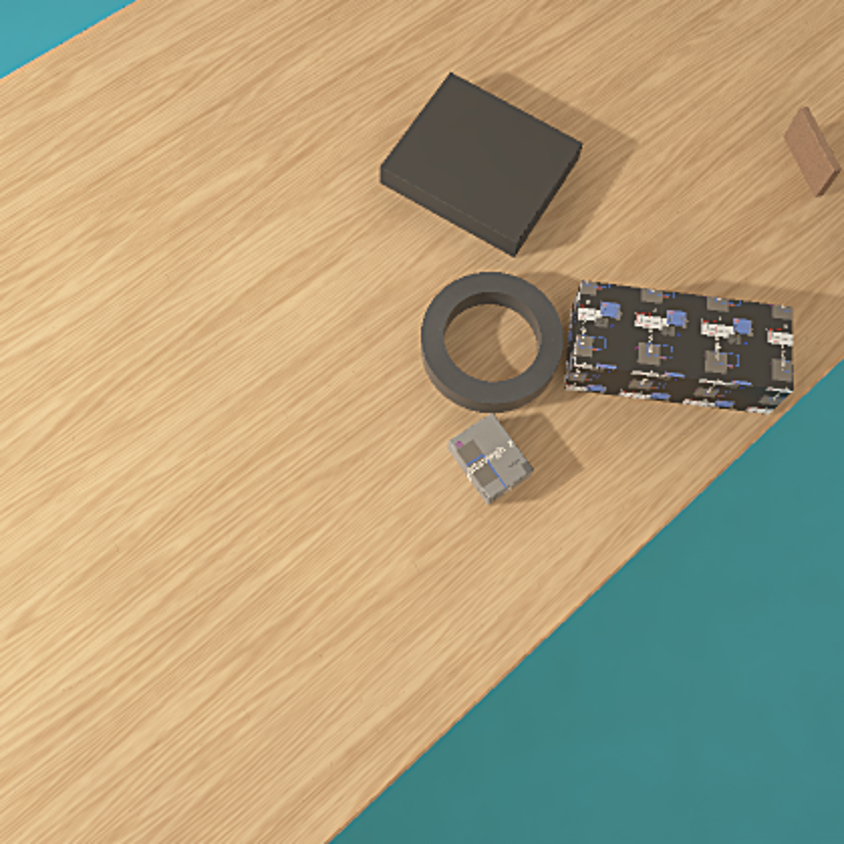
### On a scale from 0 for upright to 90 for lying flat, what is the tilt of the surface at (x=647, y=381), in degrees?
1

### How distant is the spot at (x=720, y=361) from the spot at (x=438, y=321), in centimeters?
21.9

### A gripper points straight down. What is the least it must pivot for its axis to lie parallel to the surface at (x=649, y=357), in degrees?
90

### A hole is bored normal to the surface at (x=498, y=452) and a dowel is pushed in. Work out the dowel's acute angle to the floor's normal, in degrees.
0

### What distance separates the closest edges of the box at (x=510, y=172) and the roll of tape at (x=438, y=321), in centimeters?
2.7

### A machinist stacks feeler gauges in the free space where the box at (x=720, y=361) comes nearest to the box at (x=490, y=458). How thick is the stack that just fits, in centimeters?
6.3

